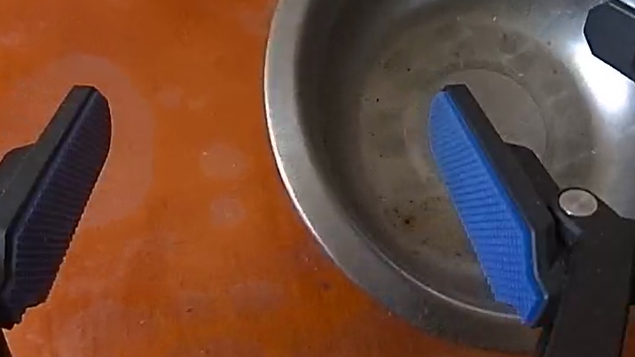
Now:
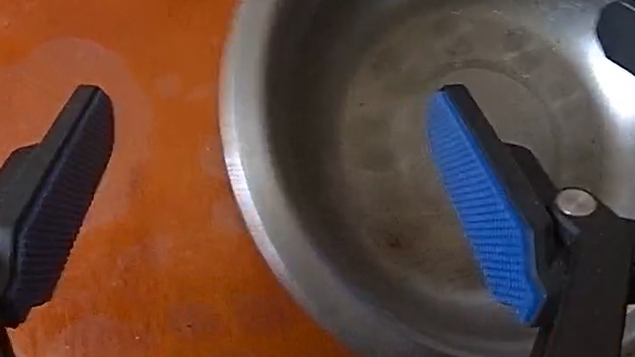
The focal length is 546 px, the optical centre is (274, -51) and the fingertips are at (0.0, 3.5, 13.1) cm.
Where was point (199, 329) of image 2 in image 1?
[199, 313]
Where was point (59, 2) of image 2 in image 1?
[69, 21]
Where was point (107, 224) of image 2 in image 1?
[112, 221]
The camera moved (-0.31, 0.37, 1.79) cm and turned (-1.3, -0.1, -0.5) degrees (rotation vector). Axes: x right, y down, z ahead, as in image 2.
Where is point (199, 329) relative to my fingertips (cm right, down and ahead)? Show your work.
In image 1: (199, 313)
Lens distortion: too large to triangulate
Depth ≈ 11.1 cm
Right of the camera ≈ -1.8 cm
Down from the camera ≈ 9.5 cm
Offset = (right, down, depth) - fingertips = (-1.8, 9.5, 11.1) - (0.0, 3.5, 13.1) = (-1.8, 6.0, -2.0) cm
Between the fingers? no
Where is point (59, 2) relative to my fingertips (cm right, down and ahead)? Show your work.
In image 1: (69, 21)
Lens distortion: large, but it has little effect on this depth
Without the rotation = (69, 21) rotated by (1.3, 0.1, 0.5) degrees = (70, 7)
Shift in x = 70 - 59 = 11 px
Pixels from centre = 70 - 274 = -204 px
Depth = (focal length × move right - pixels from centre × move ahead) / shift = (546 × (-0.31) - (-204) × 1.79) / 11 = (-169.26 - (-365.16)) / 11 = 195.9 / 11 = 17.8 cm
Right of the camera ≈ -7.4 cm
Down from the camera ≈ 1.8 cm
Offset = (right, down, depth) - fingertips = (-7.4, 1.8, 17.8) - (0.0, 3.5, 13.1) = (-7.4, -1.7, 4.7) cm
Between the fingers? no
